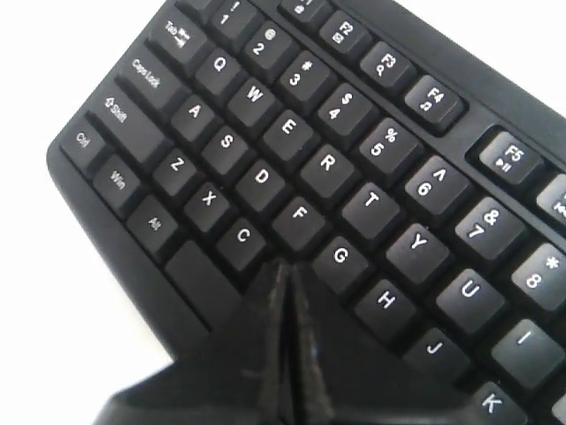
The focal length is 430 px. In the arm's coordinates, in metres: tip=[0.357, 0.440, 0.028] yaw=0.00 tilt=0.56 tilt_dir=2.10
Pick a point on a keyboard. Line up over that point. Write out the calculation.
Keyboard: at (266, 133)
Going straight down, the gripper lands at: (306, 307)
Gap right in the picture: about -0.015 m
Gap up in the picture: about 0.058 m
Picture right, in the arm's axes = (cos(yaw), sin(yaw)) = (cos(0.00), sin(0.00)) = (1.000, 0.000)
Picture up, in the arm's axes = (-sin(yaw), cos(yaw)) = (0.000, 1.000)
Move = gap right * picture right + gap up * picture up = -0.015 * (1.000, 0.000) + 0.058 * (0.000, 1.000) = (-0.015, 0.058) m
Goal = tip + move = (0.357, 0.440) + (-0.015, 0.058) = (0.342, 0.498) m
Distance to move = sqrt((-0.015)^2 + 0.058^2) = 0.060 m
Lined up before the move (within 0.02 m)? 0.060 >= 0.02, so no
